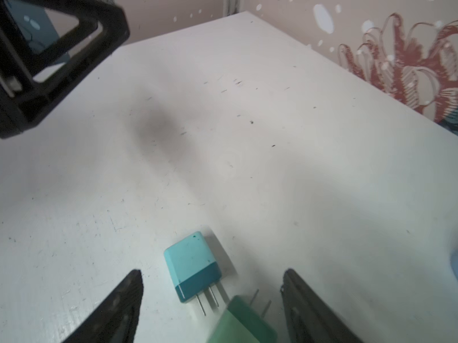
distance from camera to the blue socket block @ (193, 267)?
About 17.2 centimeters
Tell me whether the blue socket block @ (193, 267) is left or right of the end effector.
Left
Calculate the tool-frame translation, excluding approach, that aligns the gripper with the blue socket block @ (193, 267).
Left by 1.5 centimeters, down by 6.4 centimeters
